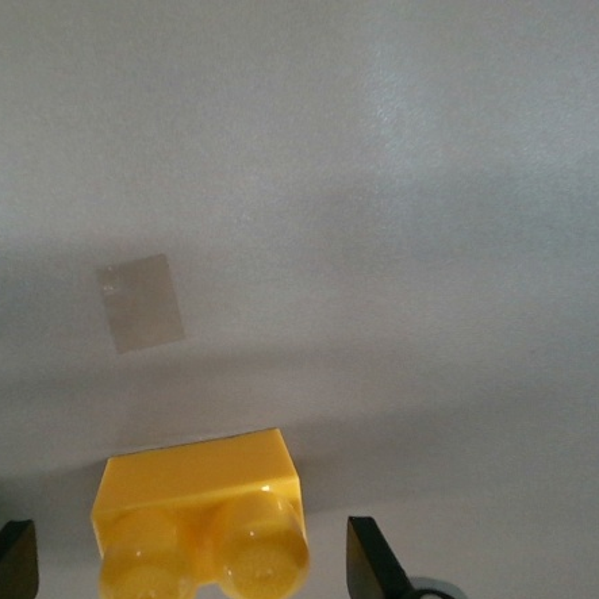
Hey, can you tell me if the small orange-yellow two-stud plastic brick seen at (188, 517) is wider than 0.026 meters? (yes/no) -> Yes
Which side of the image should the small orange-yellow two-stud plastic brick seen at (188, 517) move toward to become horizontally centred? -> Right
